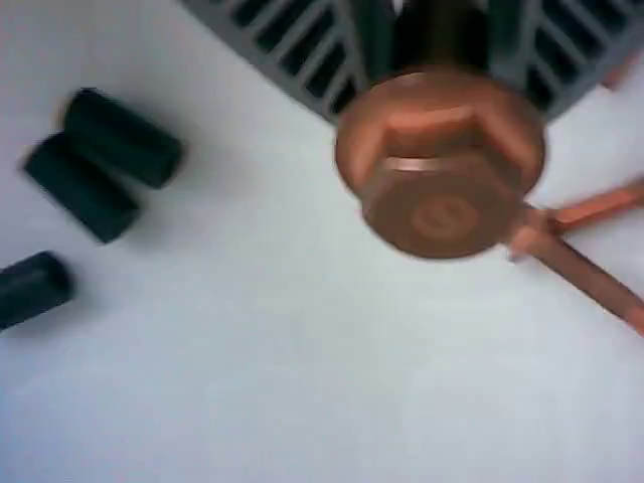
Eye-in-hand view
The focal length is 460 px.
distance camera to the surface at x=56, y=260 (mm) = 289
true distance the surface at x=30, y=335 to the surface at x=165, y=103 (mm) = 169
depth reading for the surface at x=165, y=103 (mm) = 301
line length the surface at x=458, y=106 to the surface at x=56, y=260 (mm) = 289
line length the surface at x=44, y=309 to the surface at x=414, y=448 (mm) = 252
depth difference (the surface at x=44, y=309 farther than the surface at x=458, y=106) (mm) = 218
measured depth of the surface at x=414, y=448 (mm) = 305
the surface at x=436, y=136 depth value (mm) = 67
